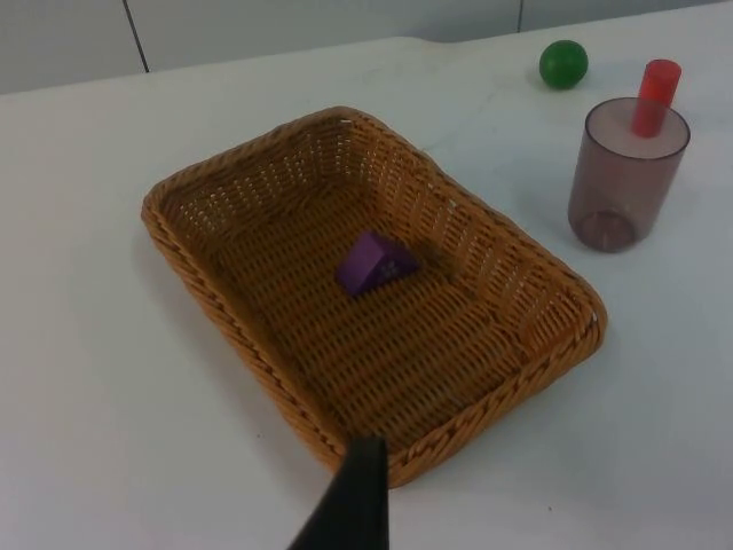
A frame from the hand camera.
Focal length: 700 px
Is the x-value of the tinted plastic cup larger than that of the purple block at (378, 260) in the image?
yes
If a short strip of tape had to go all the way around its width, which is it less likely to reach around, the tinted plastic cup or the basket at (418, 361)?
the basket
If a wiper moved rightward across the whole photo, which would it pass later, the purple block at (378, 260) or the tinted plastic cup?
the tinted plastic cup
With a gradient filter shading the lower part of the frame, which of the tinted plastic cup or the purple block at (378, 260) receives heavier shading?
the purple block
If a gripper can open just wide enough to grasp the basket at (418, 361), can it open wide enough to grasp the tinted plastic cup?
yes
